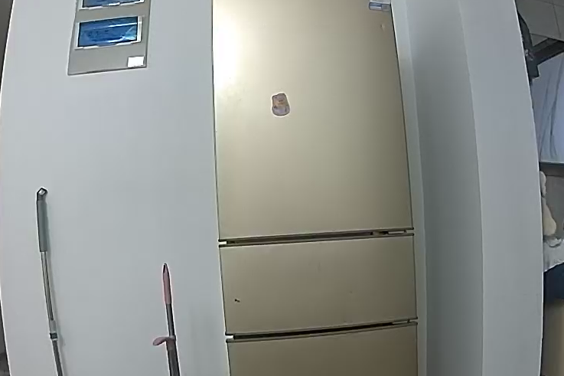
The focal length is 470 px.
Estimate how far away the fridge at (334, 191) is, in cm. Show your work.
True span ≈ 51.5 cm
Opposite edges: (217, 197), (409, 188)
Apparent span = √((409 − 217)² + (197 − 188)²) = 192 px
Depth = focal length × true span ÷ apparent span = 470 × 51.5 ÷ 192 = 126.1 cm
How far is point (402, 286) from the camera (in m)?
1.267
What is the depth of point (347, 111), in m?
1.228
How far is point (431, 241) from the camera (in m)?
1.758
